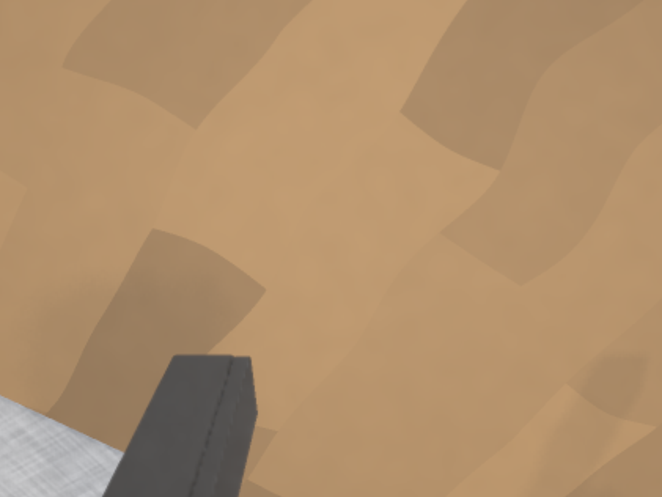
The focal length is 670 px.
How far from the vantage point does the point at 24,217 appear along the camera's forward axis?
6.09 inches

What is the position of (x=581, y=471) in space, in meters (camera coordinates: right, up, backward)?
(0.070, -0.062, -0.183)

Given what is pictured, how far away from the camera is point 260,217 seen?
0.498 feet

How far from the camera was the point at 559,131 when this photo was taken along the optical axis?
139mm

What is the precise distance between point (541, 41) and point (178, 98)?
0.075 metres

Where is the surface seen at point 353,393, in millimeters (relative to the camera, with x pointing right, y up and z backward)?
(6, -38, -174)

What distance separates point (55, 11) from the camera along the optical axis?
13.3 centimetres

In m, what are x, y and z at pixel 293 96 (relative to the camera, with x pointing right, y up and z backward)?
(-0.008, 0.032, -0.138)

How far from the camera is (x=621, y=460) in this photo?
0.181m

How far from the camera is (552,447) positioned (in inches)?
7.08

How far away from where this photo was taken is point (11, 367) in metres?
0.175

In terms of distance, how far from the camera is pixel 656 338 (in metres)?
0.162

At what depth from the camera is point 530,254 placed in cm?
15.3
